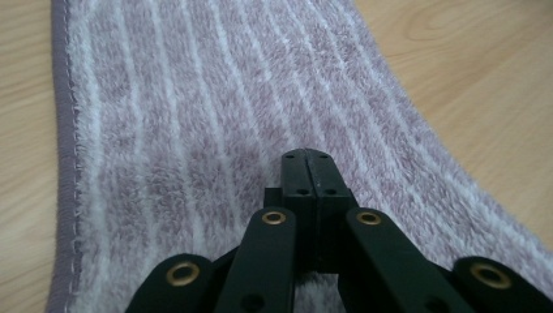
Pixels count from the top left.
Depth comparison between the surface at (381, 98) and the surface at (194, 151): which is farther?
=> The surface at (381, 98)
Pick the nearer of the surface at (128, 236) and the surface at (484, 175).
=> The surface at (128, 236)
Would you say the surface at (449, 67) or the surface at (325, 200) is farther from the camera?
=> The surface at (449, 67)
What is the depth value of the surface at (29, 223)? Measure in m.
=> Approximately 0.095 m
